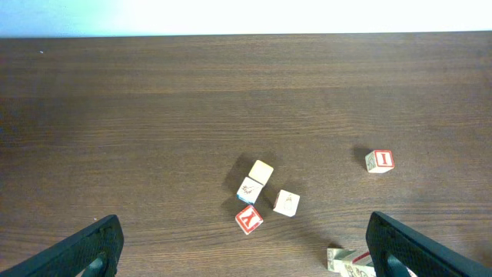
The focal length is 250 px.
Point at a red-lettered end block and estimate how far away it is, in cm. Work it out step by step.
Location: (248, 218)
Edges: (240, 226), (258, 212)
Apparent size = √((258 − 240)² + (226 − 212)²) = 23 px
True size ≈ 3.3 cm
Distance from the camera = focal length × true size / apparent size = 250 × 3.3 / 23 = 35.9 cm
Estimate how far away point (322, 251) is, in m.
0.38
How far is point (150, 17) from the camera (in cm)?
49.3
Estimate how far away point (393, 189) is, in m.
0.42
